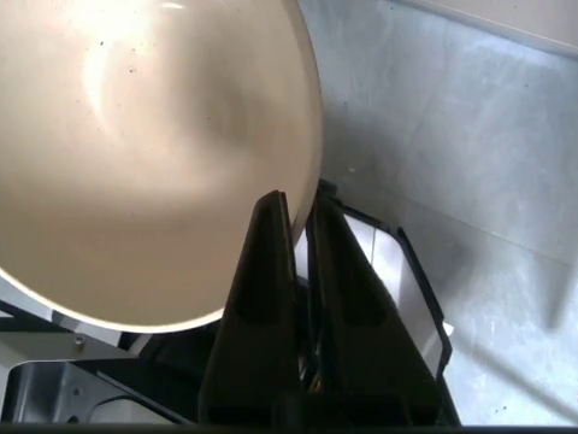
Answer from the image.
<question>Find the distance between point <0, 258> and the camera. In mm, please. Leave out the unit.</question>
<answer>158</answer>
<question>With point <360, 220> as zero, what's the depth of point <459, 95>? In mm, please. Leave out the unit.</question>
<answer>146</answer>
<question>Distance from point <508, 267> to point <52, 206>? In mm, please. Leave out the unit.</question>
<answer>644</answer>
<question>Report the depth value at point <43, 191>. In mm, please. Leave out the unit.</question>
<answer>178</answer>
